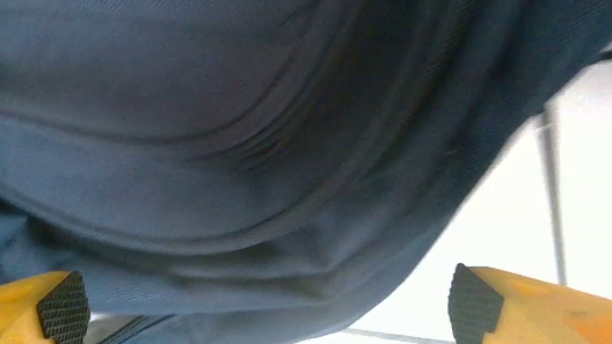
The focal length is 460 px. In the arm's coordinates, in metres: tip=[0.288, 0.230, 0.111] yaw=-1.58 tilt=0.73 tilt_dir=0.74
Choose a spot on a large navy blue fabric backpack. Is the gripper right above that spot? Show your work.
Large navy blue fabric backpack: pixel (212, 79)
Going straight down, the gripper lands at: (356, 244)
Error right in the image: about -0.022 m
Error up in the image: about 0.048 m
Image right, in the arm's axes = (cos(yaw), sin(yaw)) = (cos(-1.58), sin(-1.58)) = (-0.009, -1.000)
Image up, in the arm's axes = (-sin(yaw), cos(yaw)) = (1.000, -0.009)
Move = error right * image right + error up * image up = -0.022 * (-0.009, -1.000) + 0.048 * (1.000, -0.009) = (0.048, 0.022) m
New position = tip + move = (0.288, 0.230) + (0.048, 0.022) = (0.336, 0.252) m
Length of the move = sqrt(0.048^2 + 0.022^2) = 0.053 m
Lined up (within 0.02 m)? 0.053 >= 0.02, so no
